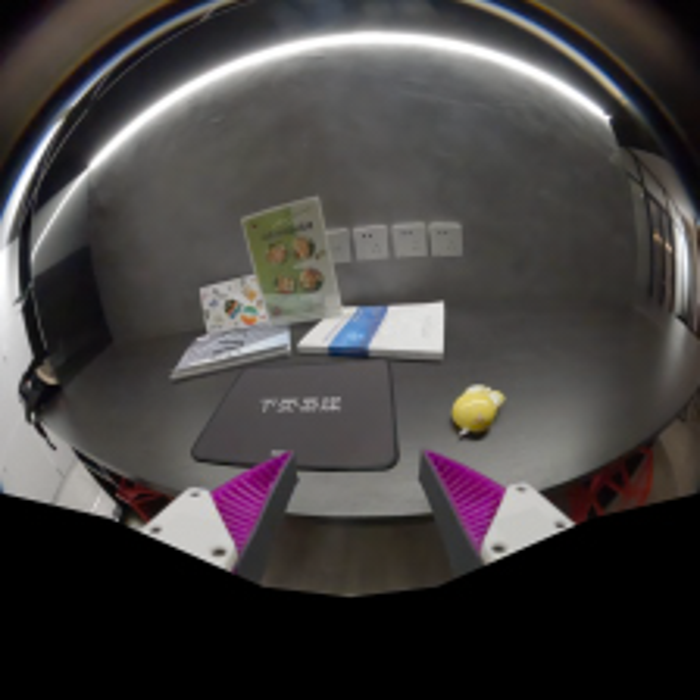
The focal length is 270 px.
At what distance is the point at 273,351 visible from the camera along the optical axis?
1.894ft

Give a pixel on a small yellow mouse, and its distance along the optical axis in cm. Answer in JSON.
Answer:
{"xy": [476, 410], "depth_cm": 31.5}

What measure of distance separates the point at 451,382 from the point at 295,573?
1.129 metres

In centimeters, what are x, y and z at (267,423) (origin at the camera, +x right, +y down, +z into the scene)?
(-12.4, 11.1, 38.6)

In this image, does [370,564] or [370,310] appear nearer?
[370,310]

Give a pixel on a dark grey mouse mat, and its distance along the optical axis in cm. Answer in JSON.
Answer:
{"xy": [304, 420], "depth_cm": 38.4}

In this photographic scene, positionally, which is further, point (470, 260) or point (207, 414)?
point (470, 260)

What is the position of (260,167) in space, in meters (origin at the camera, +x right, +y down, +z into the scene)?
(-0.248, -0.504, 0.603)

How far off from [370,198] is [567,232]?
0.637m

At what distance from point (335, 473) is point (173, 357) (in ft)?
2.028

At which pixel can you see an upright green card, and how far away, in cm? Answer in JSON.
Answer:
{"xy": [289, 251], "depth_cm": 63.9}

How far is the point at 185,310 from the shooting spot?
2.669 feet

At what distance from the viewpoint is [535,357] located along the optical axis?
0.453 m

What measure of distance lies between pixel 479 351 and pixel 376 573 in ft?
3.406

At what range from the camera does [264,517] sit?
92 mm

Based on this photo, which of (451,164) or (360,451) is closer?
(360,451)

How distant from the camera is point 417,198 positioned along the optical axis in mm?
622

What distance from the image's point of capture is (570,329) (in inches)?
21.01

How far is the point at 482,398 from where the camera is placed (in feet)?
1.059

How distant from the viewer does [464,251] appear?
2.204 ft
